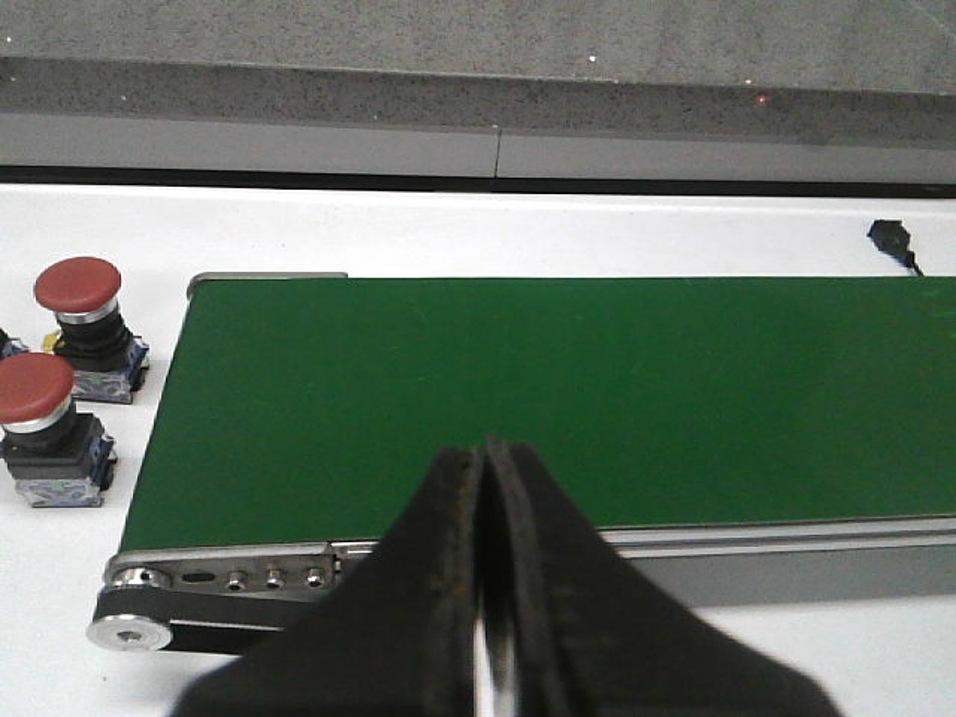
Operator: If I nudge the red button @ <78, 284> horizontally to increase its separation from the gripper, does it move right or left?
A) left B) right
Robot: A
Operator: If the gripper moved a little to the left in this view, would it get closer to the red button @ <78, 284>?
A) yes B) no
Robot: A
